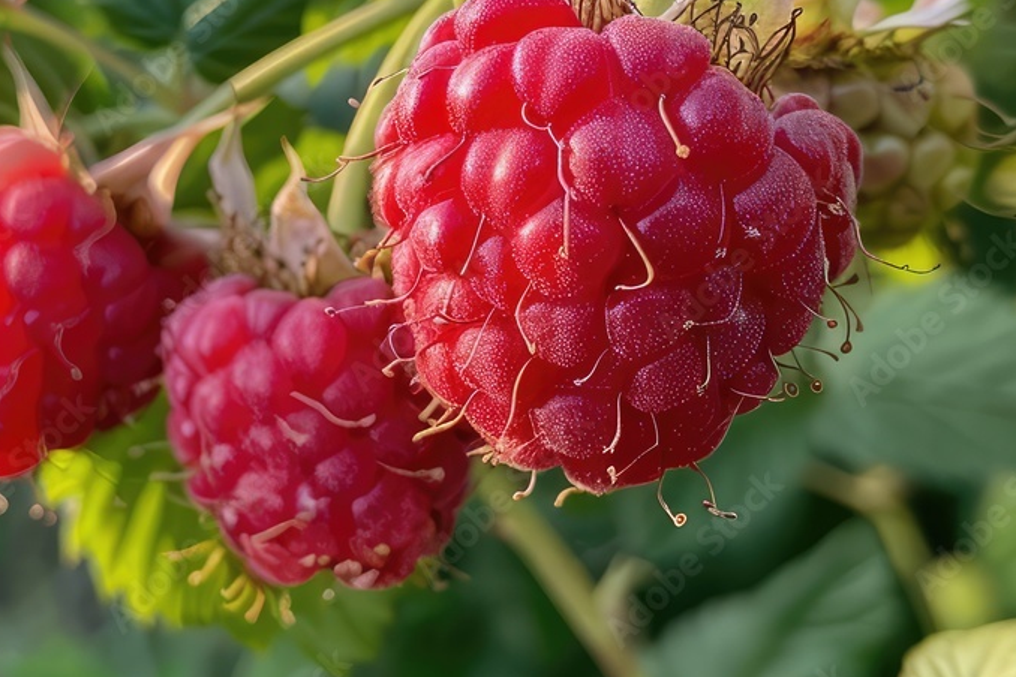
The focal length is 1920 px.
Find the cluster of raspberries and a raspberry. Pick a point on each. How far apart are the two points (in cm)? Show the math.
Cluster of raspberries: pixel (486, 319), depth ≈ 8.3 cm
Raspberry: pixel (603, 234), depth ≈ 8.0 cm
Difference across the image ≈ 0.6 cm
Depth difference = 8.3 - 8.0 = 0.3 cm
Total distance = √(difference across the image² + depth difference²) = √(0.6² + 0.3²) = 0.7 cm
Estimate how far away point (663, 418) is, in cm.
8.4
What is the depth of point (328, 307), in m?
0.10
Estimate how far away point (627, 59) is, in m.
0.08
